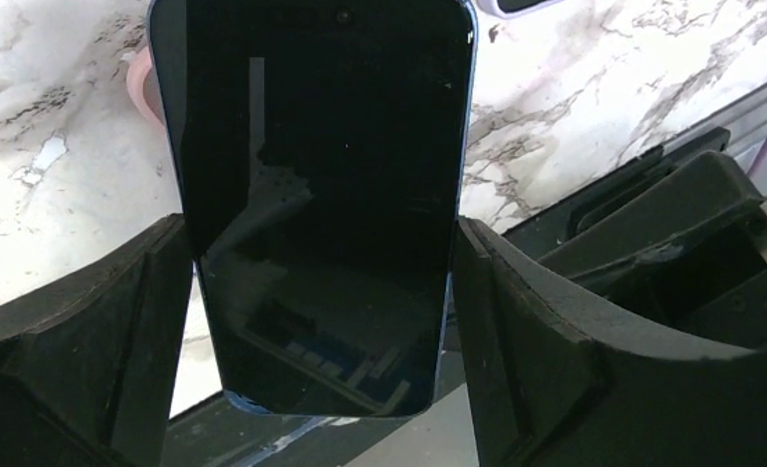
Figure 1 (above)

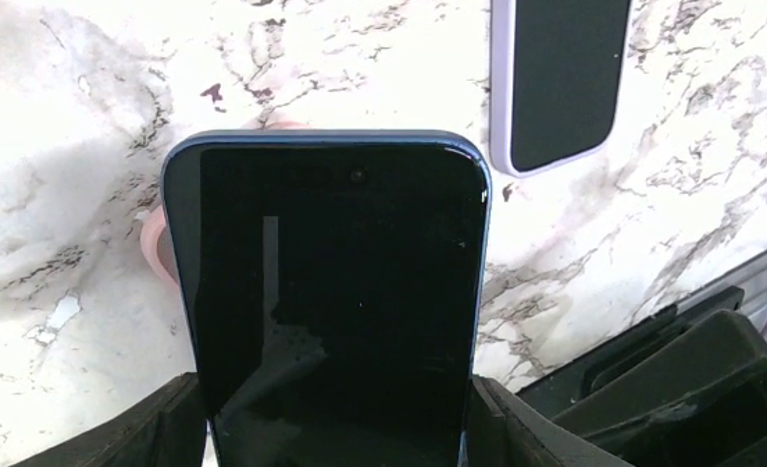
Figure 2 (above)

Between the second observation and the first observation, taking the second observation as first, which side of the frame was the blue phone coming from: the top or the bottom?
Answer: the bottom
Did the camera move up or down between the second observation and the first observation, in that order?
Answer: down
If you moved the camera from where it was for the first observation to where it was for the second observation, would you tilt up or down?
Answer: up
